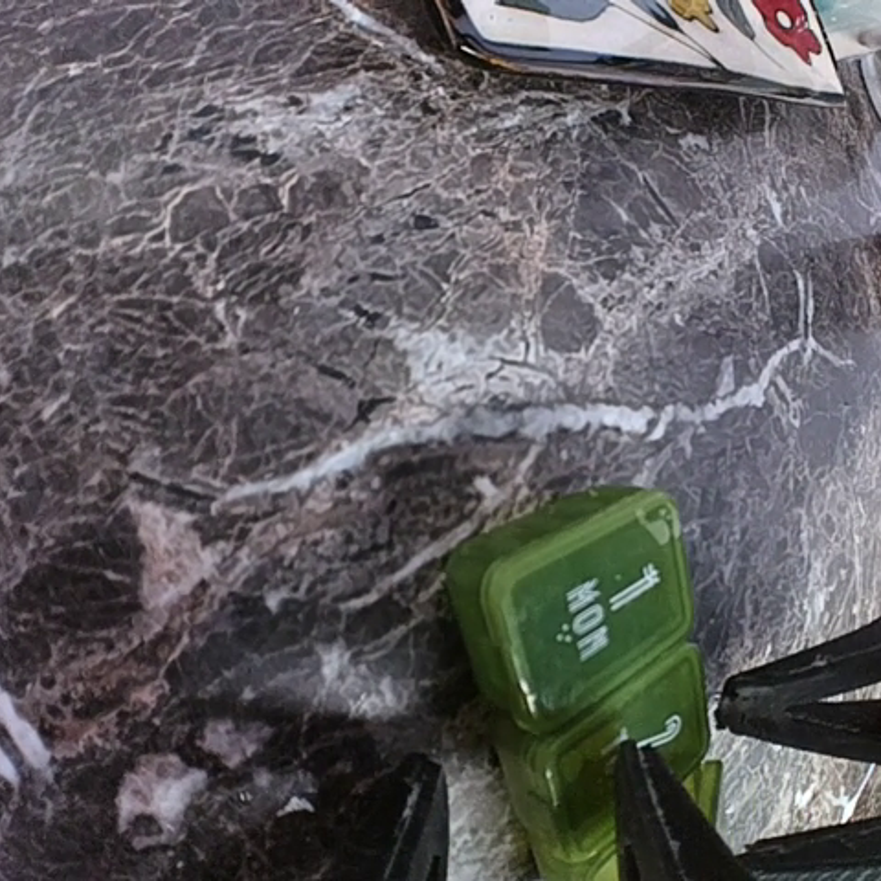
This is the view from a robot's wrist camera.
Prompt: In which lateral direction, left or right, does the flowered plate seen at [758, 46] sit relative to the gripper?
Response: right

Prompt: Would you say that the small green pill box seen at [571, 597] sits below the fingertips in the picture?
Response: no

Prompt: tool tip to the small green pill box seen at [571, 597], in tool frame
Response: 5 mm to the right, 30 mm up, 10 mm forward

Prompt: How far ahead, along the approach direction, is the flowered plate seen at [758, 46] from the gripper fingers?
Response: 144 mm

